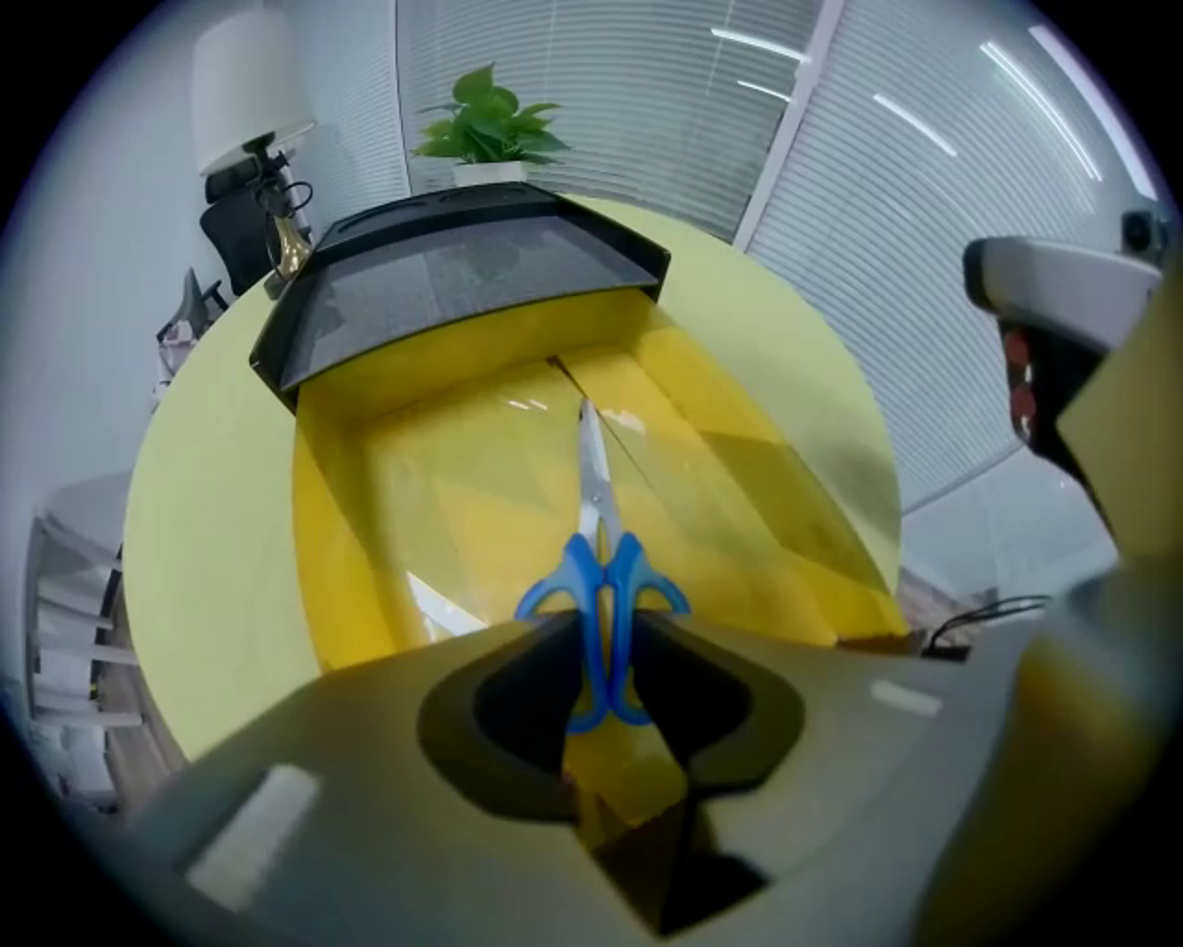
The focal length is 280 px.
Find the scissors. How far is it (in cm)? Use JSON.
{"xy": [581, 578], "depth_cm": 9.9}
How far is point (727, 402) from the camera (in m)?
0.14
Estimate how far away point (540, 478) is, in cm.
13.5
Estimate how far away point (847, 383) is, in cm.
24.5
